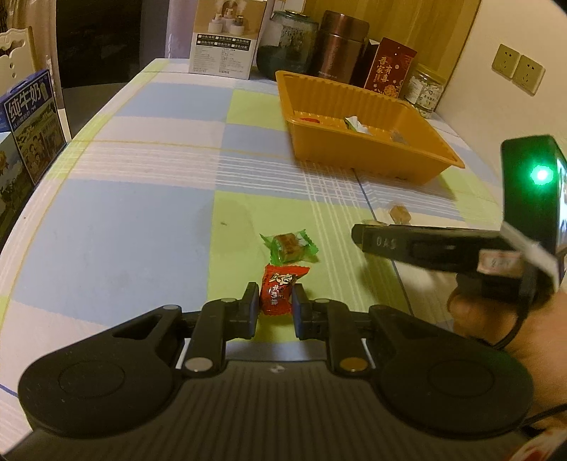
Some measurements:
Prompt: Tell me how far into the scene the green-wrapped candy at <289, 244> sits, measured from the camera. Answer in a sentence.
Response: The green-wrapped candy at <289, 244> appears at a camera distance of 0.215 m.

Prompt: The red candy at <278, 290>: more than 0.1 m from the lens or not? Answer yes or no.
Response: yes

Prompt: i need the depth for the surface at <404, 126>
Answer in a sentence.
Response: From where the picture was taken, the surface at <404, 126> is about 0.436 m away.

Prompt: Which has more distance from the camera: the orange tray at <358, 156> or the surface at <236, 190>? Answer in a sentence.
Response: Between the surface at <236, 190> and the orange tray at <358, 156>, the more distant from the lens is the orange tray at <358, 156>.

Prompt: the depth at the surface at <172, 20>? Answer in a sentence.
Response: The camera sees the surface at <172, 20> at a depth of 1.044 m.

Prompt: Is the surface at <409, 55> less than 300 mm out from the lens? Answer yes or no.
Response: no

